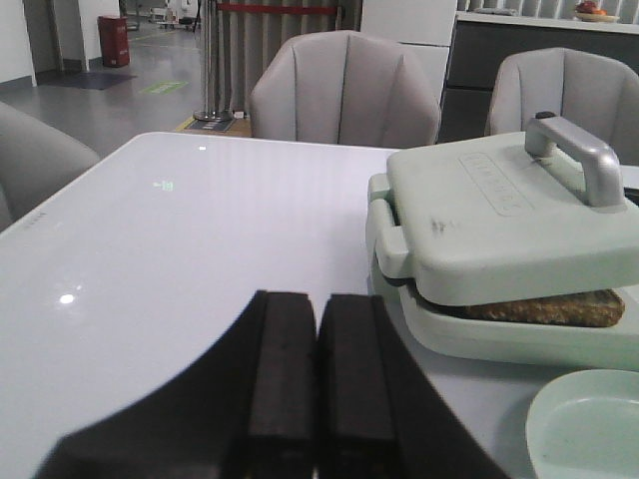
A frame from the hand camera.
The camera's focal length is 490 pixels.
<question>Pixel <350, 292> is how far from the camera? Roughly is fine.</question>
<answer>474 millimeters</answer>
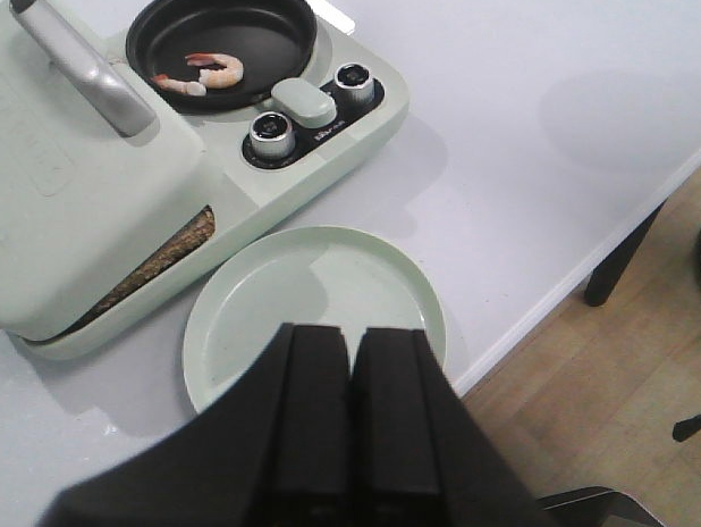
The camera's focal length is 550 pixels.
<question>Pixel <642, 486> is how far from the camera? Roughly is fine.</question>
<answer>1096 millimeters</answer>
